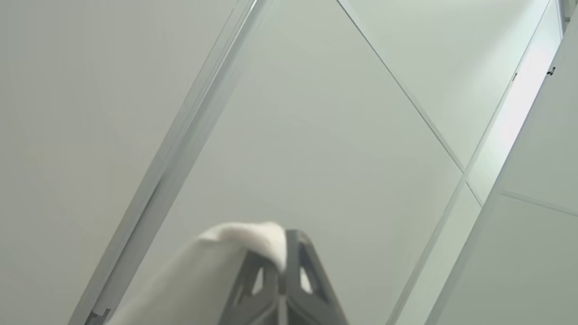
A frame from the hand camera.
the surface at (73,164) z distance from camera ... 0.602 meters
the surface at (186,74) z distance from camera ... 0.691 meters
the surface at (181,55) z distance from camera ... 0.681 meters
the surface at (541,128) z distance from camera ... 1.107 meters
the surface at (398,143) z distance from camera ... 1.032 meters
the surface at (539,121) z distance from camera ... 1.113 meters
